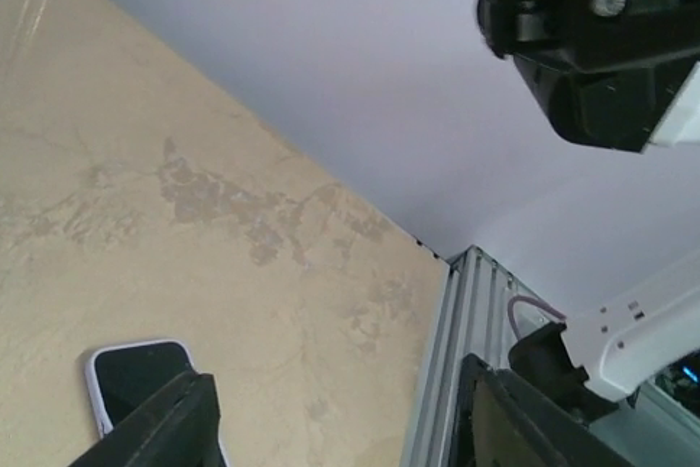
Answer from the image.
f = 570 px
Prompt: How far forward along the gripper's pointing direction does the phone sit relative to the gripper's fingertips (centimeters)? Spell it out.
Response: twenty-three centimetres

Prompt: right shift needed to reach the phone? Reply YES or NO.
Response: NO

